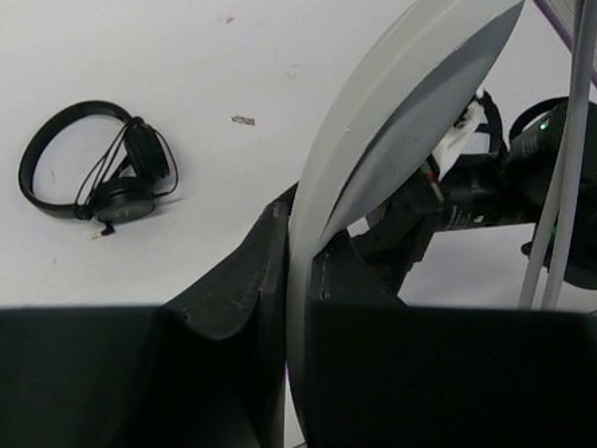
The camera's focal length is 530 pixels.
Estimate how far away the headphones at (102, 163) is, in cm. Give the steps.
Physical size ≈ 14.1 cm
Edge pixels: (52, 214), (144, 122)
Apparent size = √((144 − 52)² + (214 − 122)²) = 130 px
Distance = focal length × physical size / apparent size = 530 × 14.1 / 130 = 57.5 cm
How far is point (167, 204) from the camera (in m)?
0.632
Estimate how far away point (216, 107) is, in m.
0.699
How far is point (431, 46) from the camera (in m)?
0.088
